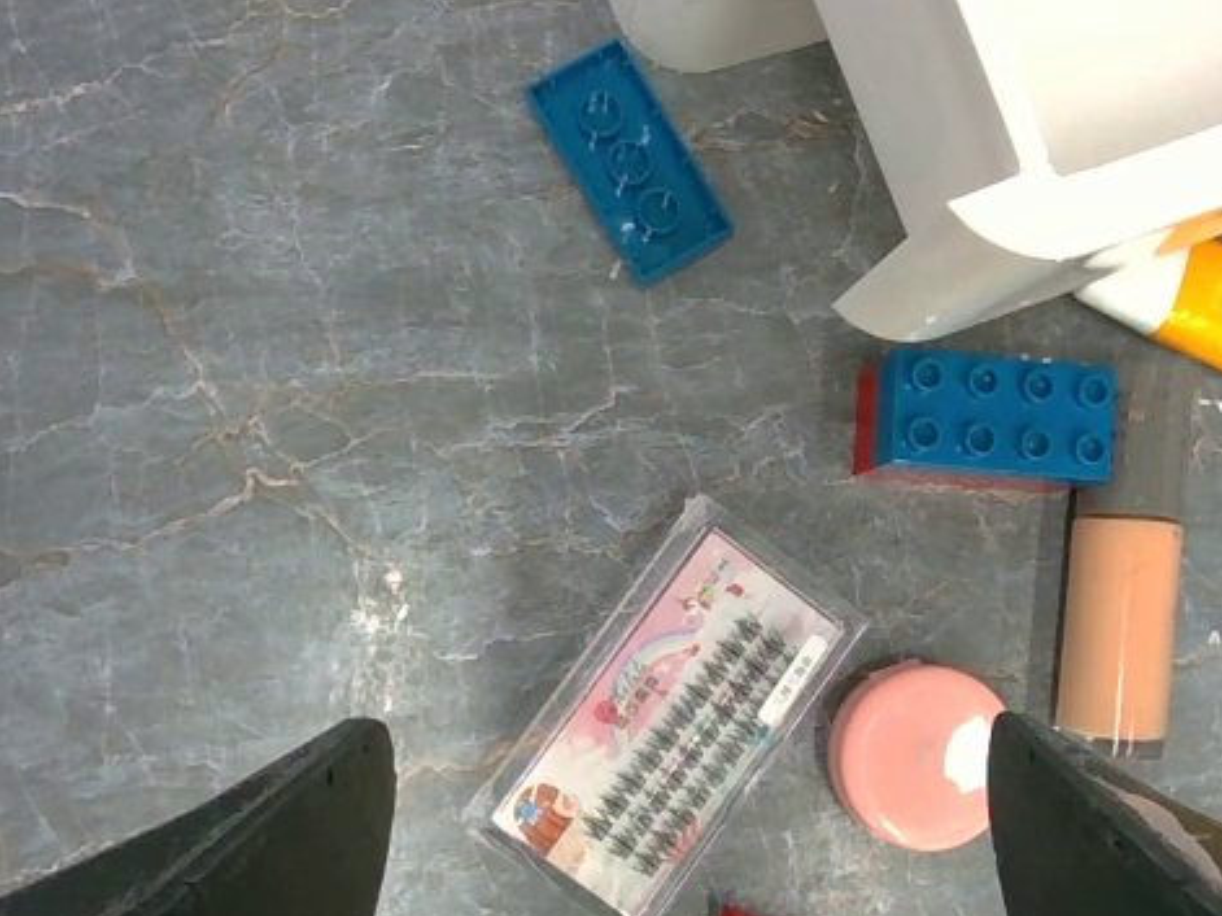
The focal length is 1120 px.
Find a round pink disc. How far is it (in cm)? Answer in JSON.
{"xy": [906, 748], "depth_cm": 32.7}
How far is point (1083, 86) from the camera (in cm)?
26.0
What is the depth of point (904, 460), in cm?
30.5
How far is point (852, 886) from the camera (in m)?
0.342
